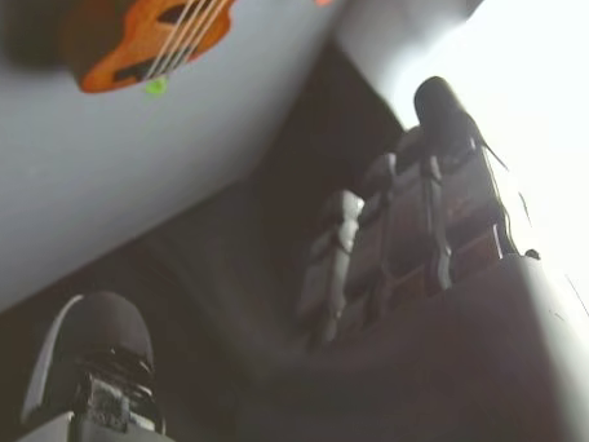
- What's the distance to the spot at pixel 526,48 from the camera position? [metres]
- It's 0.423 metres away.
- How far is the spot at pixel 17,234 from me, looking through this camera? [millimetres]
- Approximately 471 millimetres.
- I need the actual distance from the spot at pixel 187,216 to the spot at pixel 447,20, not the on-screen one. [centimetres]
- ~52.3 centimetres
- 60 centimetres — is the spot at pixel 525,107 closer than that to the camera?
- Yes
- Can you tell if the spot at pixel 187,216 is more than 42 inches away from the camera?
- No
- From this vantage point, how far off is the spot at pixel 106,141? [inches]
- Approximately 17.1 inches.
